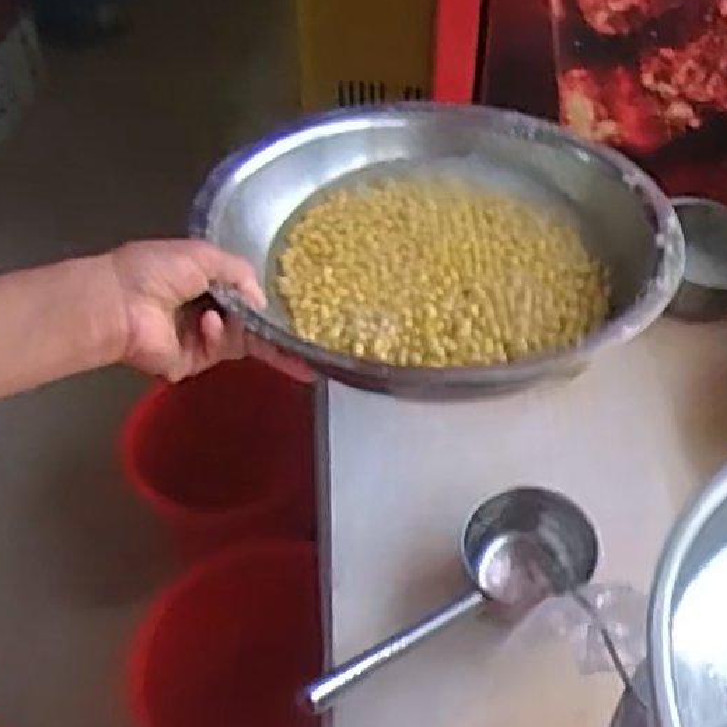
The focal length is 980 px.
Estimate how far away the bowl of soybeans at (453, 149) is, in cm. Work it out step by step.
Endpoints: (190, 234), (681, 234)
Physical span ≈ 33.6 cm
Span in pixels = 681 - 190 = 491 px
Distance from the camera = focal length * physical span / span in pixels = 980 * 33.6 / 491 = 67.1 cm
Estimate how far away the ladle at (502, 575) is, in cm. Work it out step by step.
Endpoints: (303, 692), (600, 556)
Physical span ≈ 31.6 cm
Span in pixels = sqrt((600 - 303)^2 + (692 - 556)^2) = 327 px
Distance from the camera = focal length * physical span / span in pixels = 980 * 31.6 / 327 = 94.7 cm
